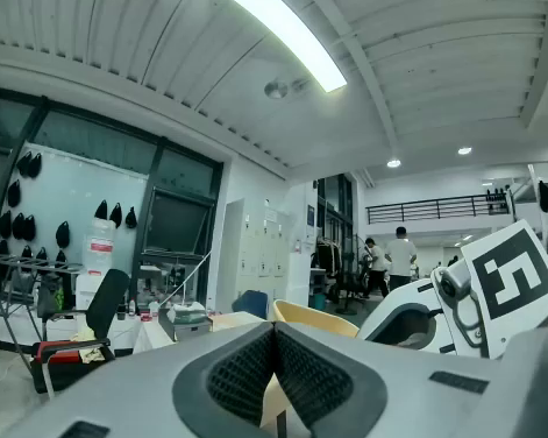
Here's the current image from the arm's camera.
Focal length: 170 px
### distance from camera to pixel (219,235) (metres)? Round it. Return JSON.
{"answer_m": 2.6}

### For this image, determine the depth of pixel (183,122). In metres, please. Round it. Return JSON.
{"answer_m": 2.2}

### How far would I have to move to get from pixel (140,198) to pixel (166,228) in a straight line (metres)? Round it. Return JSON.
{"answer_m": 0.6}

